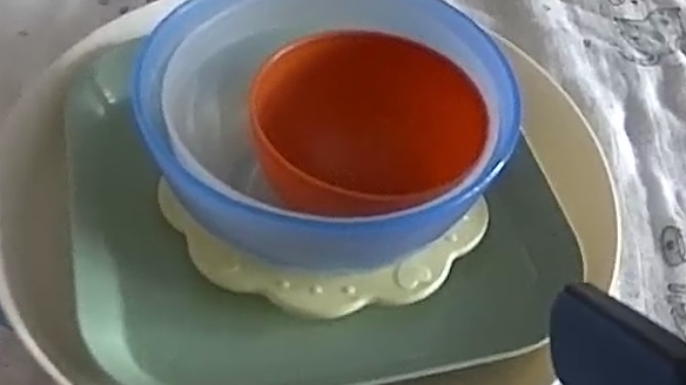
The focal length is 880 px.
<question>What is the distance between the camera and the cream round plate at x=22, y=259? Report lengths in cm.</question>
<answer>The cream round plate at x=22, y=259 sits about 23.4 centimetres away.</answer>
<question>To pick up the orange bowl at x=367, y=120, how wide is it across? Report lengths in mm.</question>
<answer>I'd estimate 66 millimetres.</answer>
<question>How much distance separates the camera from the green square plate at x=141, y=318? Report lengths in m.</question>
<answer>Estimated at 0.230 metres.</answer>
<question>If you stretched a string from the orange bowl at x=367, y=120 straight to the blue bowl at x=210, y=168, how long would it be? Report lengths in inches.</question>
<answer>The distance is about 2.1 inches.</answer>
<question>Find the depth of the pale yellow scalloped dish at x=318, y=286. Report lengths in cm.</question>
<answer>It's roughly 22.9 centimetres from the lens.</answer>
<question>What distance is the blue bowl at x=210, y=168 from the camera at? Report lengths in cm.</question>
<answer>It's about 21.9 centimetres away.</answer>
